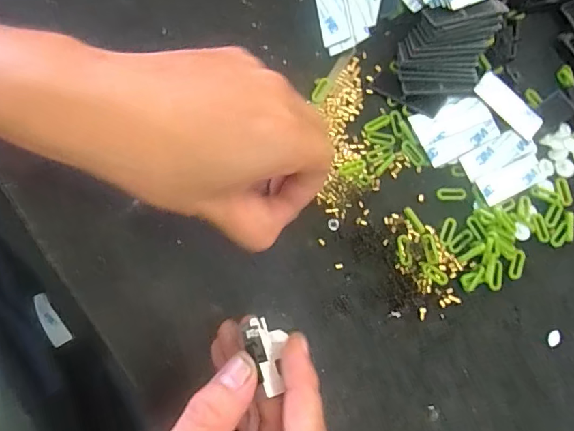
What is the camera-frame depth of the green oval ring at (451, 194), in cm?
29.4
